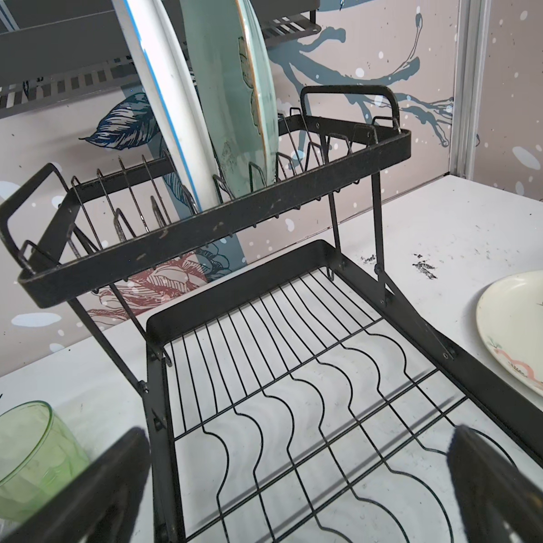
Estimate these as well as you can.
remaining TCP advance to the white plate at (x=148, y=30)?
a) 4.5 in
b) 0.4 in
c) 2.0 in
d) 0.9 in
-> a)
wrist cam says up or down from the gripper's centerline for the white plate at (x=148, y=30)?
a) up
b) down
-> a)
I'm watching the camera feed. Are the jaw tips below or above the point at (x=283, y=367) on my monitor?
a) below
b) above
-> a)
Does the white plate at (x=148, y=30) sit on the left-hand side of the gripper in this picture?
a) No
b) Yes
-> b)
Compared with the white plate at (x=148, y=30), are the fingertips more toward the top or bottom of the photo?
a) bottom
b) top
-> a)
